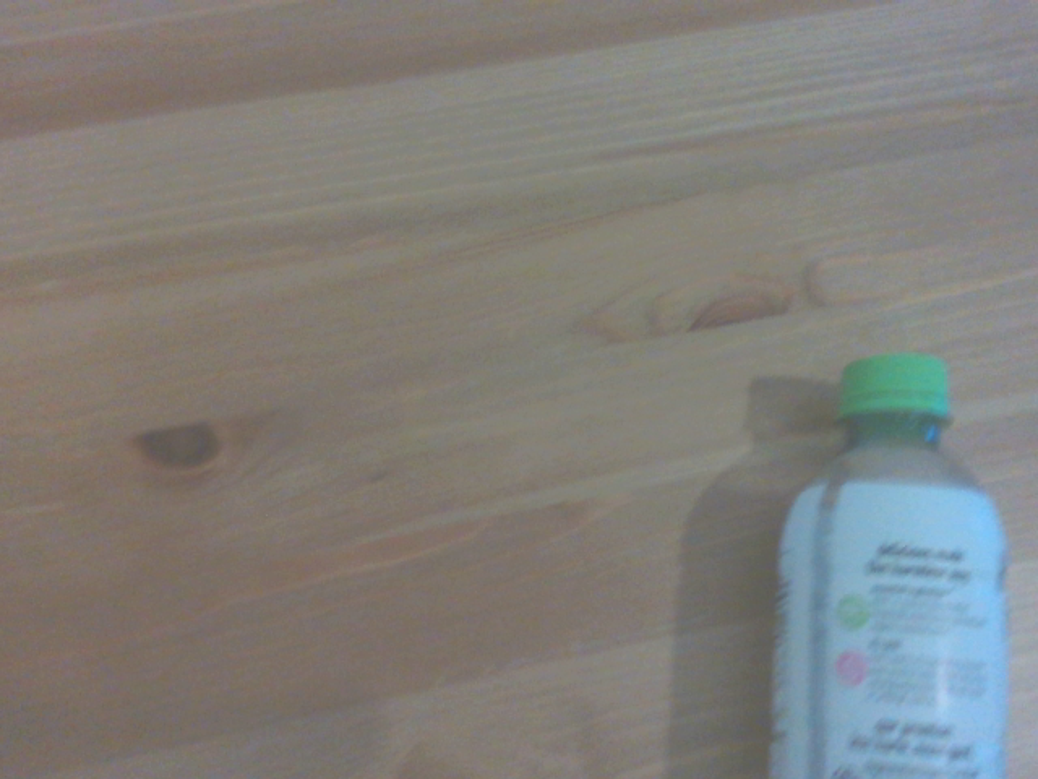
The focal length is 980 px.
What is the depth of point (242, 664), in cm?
29.8
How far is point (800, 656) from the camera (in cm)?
26.6
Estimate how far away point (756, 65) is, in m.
0.352
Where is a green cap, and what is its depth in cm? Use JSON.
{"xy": [884, 382], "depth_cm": 28.7}
